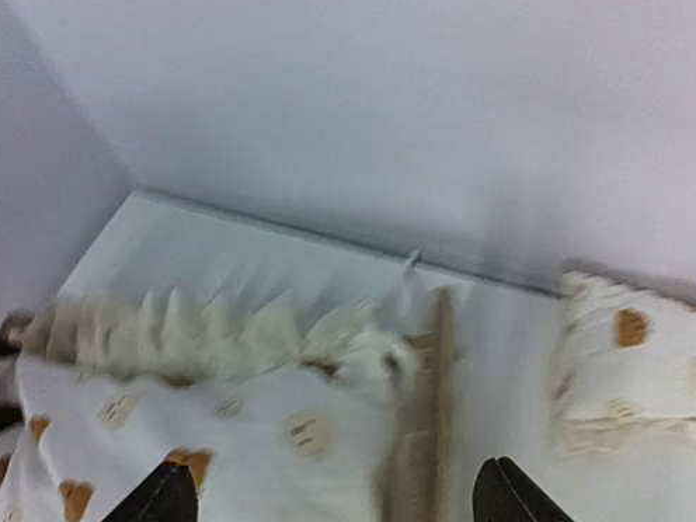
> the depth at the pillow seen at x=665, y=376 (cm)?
34.9 centimeters.
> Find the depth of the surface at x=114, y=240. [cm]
70.3 centimeters.
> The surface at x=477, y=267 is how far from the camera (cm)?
53.4 centimeters.
